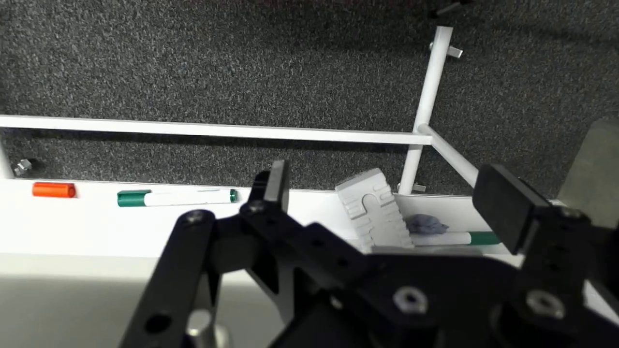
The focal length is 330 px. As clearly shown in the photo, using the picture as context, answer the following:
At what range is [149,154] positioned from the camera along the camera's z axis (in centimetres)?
110.9

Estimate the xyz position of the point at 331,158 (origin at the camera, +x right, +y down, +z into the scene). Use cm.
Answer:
(9.3, -5.2, 112.5)

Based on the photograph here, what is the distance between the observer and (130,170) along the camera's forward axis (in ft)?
3.71

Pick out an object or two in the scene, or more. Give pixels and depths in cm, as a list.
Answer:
- green marker (448, 239): 43.5 cm
- duster (375, 208): 36.1 cm
- grey-blue wad (427, 224): 42.9 cm

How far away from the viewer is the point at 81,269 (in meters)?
0.76

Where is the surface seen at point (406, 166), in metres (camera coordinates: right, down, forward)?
(0.326, -0.022, 1.053)

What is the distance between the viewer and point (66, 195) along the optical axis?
404 millimetres

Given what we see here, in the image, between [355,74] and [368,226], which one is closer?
[368,226]

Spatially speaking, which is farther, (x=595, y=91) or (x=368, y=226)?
(x=595, y=91)

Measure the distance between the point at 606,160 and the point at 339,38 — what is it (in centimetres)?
92.4

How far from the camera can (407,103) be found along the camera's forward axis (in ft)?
3.44

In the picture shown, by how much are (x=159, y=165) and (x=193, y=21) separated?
1.567ft

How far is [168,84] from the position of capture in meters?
1.01

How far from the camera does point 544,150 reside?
1.13 metres

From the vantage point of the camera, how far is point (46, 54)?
3.171ft

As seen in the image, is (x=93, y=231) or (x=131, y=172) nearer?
(x=93, y=231)

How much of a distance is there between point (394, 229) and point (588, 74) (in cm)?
108.7

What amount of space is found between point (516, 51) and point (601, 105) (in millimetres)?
363
